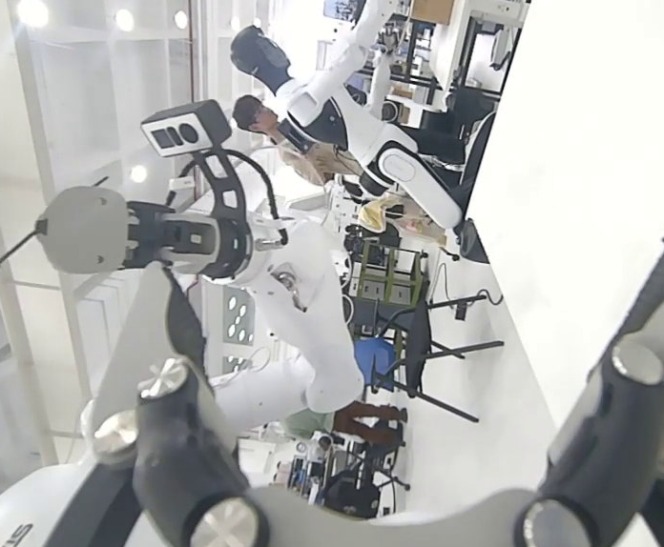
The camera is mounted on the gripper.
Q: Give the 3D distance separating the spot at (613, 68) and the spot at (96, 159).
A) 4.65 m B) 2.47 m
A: A)
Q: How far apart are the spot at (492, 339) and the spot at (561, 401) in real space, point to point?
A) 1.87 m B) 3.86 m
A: A)
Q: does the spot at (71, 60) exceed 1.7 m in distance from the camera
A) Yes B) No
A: A)
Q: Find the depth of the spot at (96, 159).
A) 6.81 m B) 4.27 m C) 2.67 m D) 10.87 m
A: B)
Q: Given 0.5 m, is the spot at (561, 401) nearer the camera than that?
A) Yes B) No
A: A)
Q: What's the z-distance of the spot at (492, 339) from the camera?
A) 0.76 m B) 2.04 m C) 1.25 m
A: B)
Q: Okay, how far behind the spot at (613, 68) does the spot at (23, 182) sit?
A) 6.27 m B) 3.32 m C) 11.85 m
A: B)
